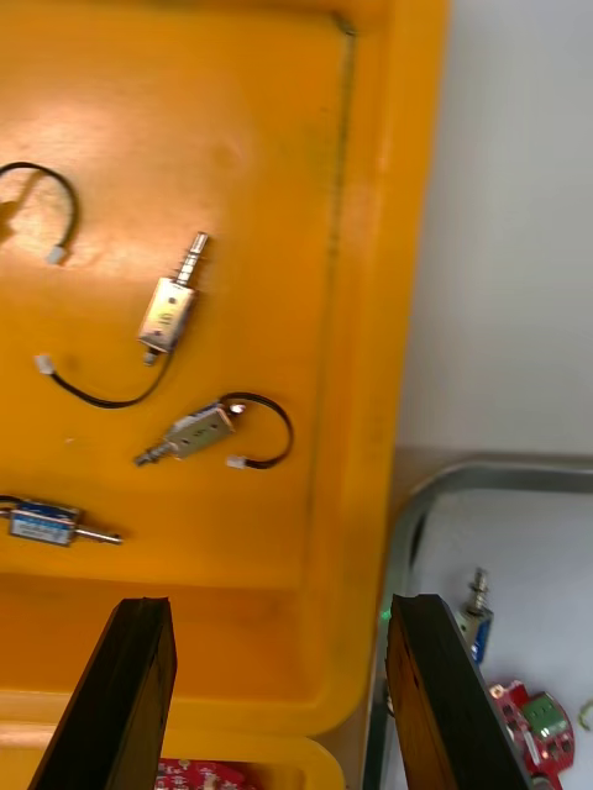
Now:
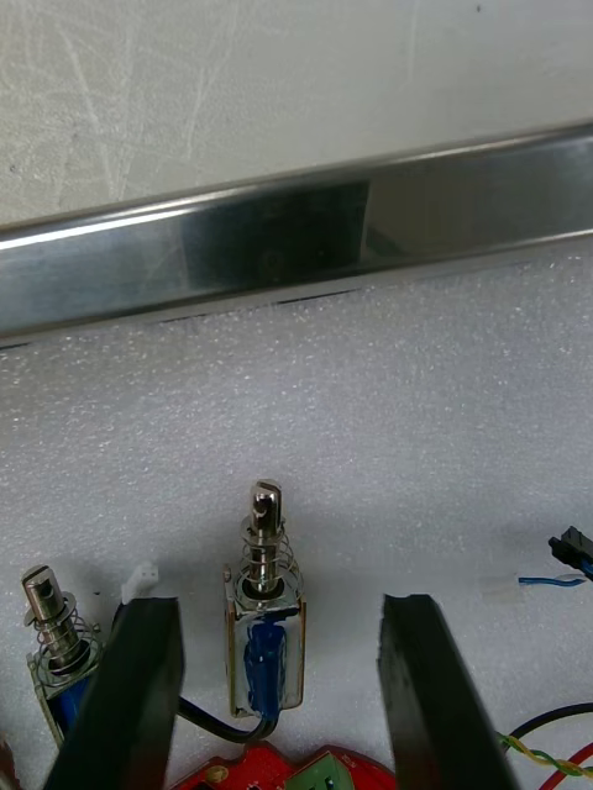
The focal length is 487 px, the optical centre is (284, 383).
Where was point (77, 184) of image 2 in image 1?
[542, 437]
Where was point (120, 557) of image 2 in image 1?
[498, 573]
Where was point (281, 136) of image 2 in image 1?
out of view
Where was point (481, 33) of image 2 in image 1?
out of view
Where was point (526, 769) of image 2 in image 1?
out of view
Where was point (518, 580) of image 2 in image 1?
out of view
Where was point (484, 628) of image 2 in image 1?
out of view
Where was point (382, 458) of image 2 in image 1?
out of view
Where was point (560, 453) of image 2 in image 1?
out of view
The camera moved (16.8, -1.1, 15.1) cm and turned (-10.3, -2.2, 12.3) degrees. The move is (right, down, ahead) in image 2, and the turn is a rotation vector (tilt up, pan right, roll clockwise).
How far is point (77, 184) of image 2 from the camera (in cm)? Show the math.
In image 1: (542, 437)
Lens distortion: small
With the camera's turn undone = (542, 437) rotated by (10.3, 2.2, -12.3) degrees = (564, 290)
Disparity in x = 564 - 77 = 487 px
Pixels from centre = 564 - 284 = 280 px
Depth = (focal length · move right - pixels from centre · move ahead) / disparity = (487 · 16.8 - 280 · 15.1) / 487 = (8181.6 - 4228) / 487 = 3953.6 / 487 = 8.1 cm
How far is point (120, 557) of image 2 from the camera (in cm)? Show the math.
In image 1: (498, 573)
Lens distortion: small
With the camera's turn undone = (498, 573) rotated by (10.3, 2.2, -12.3) degrees = (536, 431)
Disparity in x = 536 - 120 = 416 px
Pixels from centre = 536 - 284 = 252 px
Depth = (focal length · move right - pixels from centre · move ahead) / disparity = (487 · 16.8 - 252 · 15.1) / 416 = (8181.6 - 3805.2) / 416 = 4376.4 / 416 = 10.5 cm
